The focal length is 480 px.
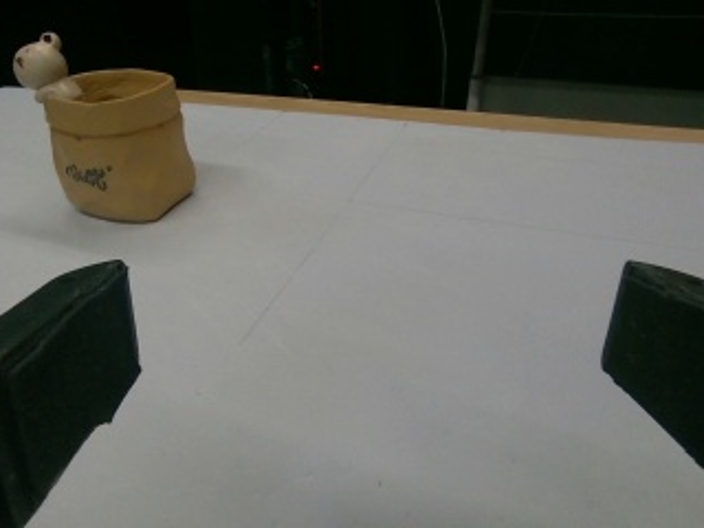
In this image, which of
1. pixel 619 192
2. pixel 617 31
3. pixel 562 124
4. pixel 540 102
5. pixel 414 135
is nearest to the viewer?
pixel 619 192

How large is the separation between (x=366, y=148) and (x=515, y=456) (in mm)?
270

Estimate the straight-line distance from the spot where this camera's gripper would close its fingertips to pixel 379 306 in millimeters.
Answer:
114

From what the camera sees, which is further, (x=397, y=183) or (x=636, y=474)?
(x=397, y=183)

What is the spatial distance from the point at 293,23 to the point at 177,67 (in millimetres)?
716

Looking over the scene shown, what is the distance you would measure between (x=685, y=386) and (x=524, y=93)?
1710mm

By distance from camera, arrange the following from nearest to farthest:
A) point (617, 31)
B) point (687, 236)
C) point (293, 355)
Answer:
1. point (293, 355)
2. point (687, 236)
3. point (617, 31)

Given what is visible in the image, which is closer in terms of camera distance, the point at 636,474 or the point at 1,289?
the point at 636,474

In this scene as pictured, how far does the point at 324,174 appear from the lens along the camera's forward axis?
0.34 m

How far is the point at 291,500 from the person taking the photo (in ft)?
0.49

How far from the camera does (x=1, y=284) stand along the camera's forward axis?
0.804 feet

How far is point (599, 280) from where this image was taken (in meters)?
0.24

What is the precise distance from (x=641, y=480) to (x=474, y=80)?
62.92 inches

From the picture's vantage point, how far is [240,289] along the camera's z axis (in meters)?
0.24

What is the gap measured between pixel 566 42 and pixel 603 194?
1456 millimetres

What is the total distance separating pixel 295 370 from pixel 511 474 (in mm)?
87

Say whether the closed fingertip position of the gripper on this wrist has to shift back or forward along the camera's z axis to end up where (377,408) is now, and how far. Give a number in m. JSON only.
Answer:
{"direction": "forward", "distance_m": 0.067}

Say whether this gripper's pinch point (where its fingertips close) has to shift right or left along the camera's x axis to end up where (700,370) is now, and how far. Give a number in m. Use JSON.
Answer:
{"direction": "right", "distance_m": 0.047}

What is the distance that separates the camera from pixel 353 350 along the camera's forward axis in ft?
0.67

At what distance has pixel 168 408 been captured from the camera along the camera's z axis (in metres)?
0.18

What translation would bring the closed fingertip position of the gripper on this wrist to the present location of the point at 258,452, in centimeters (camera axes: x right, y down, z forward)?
(-3.6, 5.9, 5.2)

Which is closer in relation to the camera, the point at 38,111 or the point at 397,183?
the point at 397,183

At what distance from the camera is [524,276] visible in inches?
9.55

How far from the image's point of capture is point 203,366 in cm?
19.7

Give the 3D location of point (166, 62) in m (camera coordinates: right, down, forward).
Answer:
(-0.548, -0.593, 1.376)

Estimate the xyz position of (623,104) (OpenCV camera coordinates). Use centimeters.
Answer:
(83.7, -49.3, 151.1)

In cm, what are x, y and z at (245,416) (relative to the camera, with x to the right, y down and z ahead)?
(-4.0, 5.7, 17.6)
